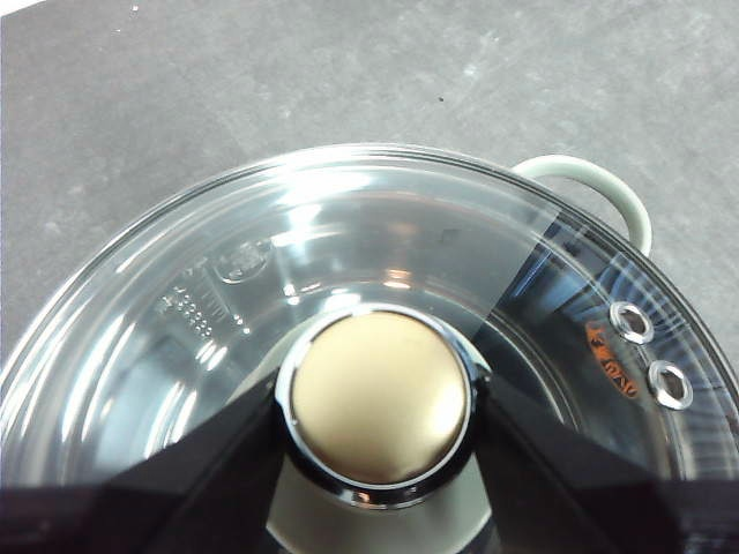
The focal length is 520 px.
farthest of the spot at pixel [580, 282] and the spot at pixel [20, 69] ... The spot at pixel [20, 69]
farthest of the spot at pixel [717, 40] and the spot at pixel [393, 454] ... The spot at pixel [717, 40]
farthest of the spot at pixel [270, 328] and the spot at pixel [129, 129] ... The spot at pixel [129, 129]
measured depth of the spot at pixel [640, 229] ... 0.222 m
